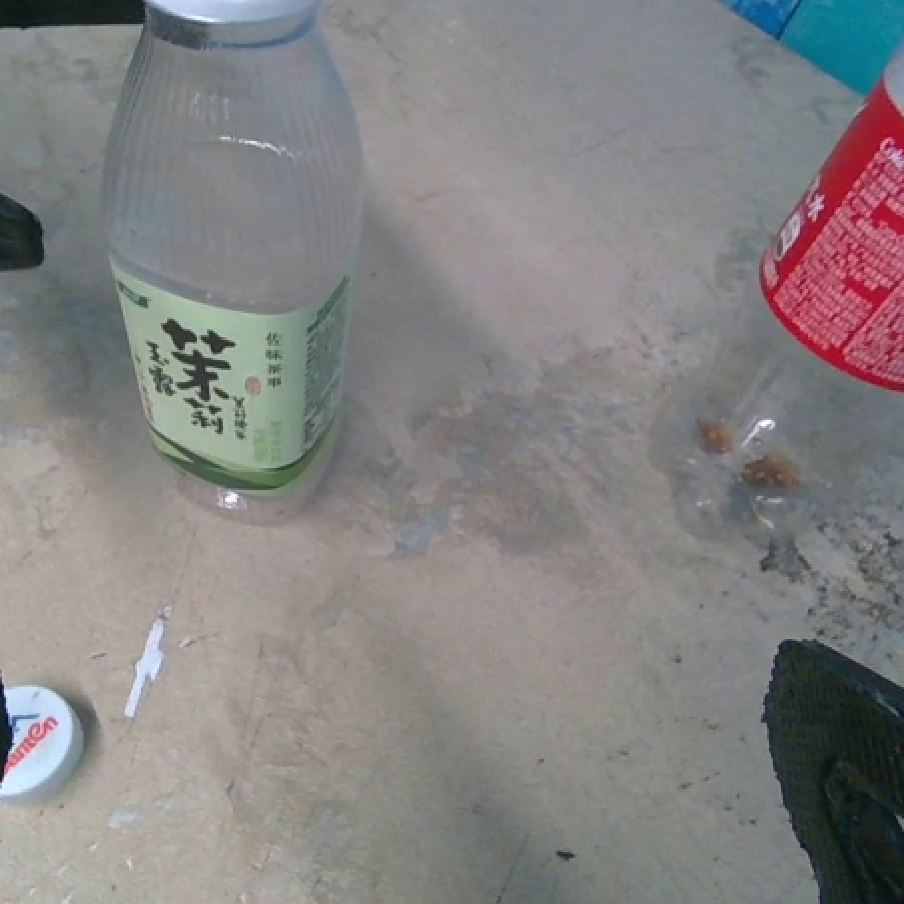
If this photo were flipped left to right, would the printed white cap seen at (45, 752) appear to the left or right of the bottle seen at (234, 155)?
right
If a tracker's offset is estimated x minus true x (rightward positive), and it put the estimate on the printed white cap seen at (45, 752) when the truth was the bottle seen at (234, 155), is the offset positive or negative?
negative
If the image is read out row by row starting from the top, is the bottle seen at (234, 155) reached after the printed white cap seen at (45, 752)?
no
Using a heat-style depth colormap where near is light and far is dark, would the plain white cap seen at (209, 9) or the printed white cap seen at (45, 752) be the darker patch? Answer the plain white cap seen at (209, 9) or the printed white cap seen at (45, 752).
the printed white cap
